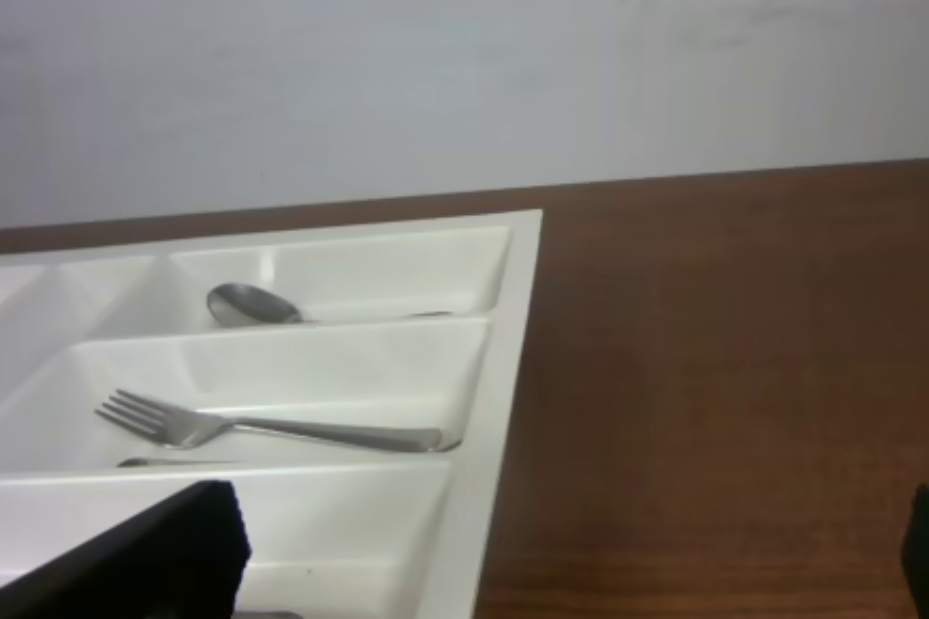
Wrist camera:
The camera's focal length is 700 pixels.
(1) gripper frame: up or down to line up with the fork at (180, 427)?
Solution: down
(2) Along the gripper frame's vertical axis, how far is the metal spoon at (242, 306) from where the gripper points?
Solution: 14.8 cm down
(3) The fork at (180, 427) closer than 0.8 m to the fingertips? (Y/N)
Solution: Y
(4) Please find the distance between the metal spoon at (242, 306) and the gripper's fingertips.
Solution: roughly 42.7 cm
